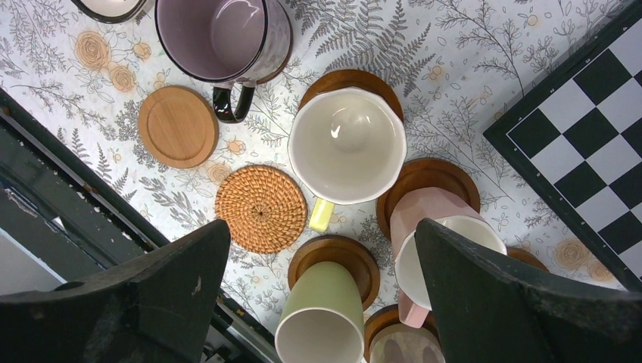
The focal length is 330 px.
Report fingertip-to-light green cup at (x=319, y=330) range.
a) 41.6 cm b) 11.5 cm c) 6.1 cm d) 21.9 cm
d
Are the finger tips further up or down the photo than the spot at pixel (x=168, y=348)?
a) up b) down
a
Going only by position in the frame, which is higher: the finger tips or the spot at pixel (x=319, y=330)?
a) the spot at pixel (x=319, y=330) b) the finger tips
b
